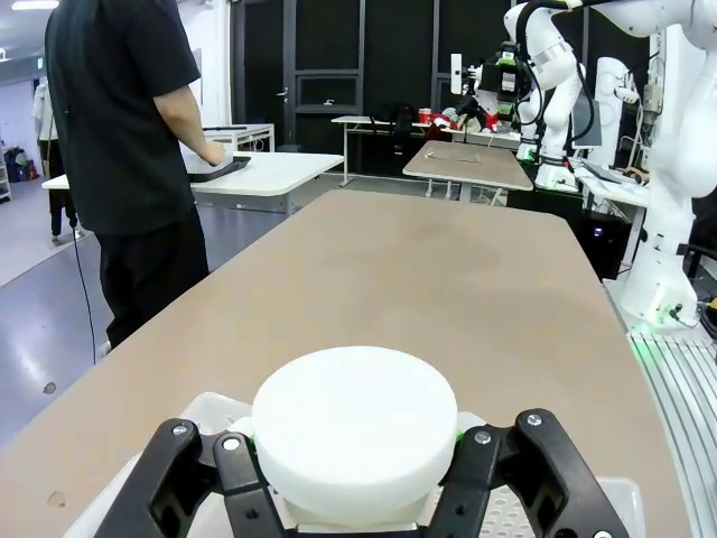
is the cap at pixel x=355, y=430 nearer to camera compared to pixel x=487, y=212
Yes.
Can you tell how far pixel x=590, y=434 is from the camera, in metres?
0.309 metres.
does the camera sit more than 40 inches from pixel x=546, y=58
No.
